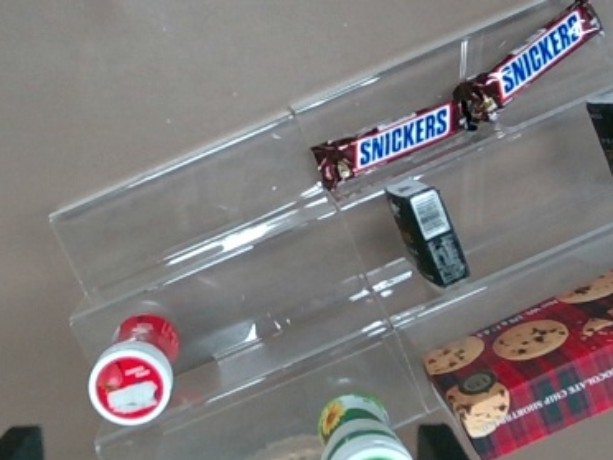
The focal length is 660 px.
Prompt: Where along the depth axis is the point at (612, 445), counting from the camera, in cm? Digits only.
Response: 65.3

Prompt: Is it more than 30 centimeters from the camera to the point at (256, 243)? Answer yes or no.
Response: yes

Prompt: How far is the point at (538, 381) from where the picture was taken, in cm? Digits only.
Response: 38.0

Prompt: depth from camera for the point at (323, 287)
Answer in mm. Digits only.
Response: 601

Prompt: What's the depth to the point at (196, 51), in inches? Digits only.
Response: 21.9

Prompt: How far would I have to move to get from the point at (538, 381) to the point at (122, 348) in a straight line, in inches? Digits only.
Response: 9.5

